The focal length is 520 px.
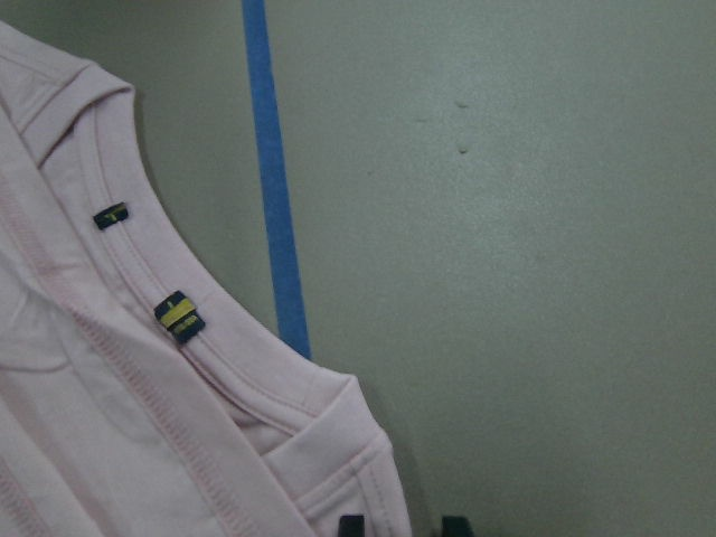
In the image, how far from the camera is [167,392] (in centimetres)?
17.0

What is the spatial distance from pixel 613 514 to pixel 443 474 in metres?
0.052

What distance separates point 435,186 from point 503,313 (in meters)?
0.055

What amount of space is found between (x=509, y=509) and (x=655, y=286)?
9.1 cm

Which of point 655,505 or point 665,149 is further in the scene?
point 665,149

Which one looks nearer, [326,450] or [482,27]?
[326,450]

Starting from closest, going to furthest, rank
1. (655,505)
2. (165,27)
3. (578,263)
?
1. (655,505)
2. (578,263)
3. (165,27)

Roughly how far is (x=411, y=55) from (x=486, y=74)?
3.3cm

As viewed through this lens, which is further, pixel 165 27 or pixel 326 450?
pixel 165 27

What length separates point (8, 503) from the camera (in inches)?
6.22

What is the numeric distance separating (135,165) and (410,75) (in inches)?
4.62

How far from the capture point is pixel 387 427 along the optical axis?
16.8 cm

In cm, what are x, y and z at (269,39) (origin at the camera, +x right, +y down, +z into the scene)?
(-3.9, -9.9, 22.6)

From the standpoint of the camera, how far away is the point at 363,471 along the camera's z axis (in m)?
0.160

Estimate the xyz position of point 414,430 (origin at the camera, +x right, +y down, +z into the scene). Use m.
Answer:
(0.018, 0.053, 0.167)

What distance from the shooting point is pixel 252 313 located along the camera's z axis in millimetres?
184

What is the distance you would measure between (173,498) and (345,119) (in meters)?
0.150

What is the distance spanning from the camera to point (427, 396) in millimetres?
171

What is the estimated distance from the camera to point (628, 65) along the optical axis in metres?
0.213

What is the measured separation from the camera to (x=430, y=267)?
0.187m

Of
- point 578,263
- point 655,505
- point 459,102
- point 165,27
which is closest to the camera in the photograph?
point 655,505

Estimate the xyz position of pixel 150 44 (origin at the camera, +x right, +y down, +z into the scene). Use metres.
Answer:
(-0.092, -0.098, 0.228)

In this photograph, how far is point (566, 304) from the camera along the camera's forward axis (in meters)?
0.180
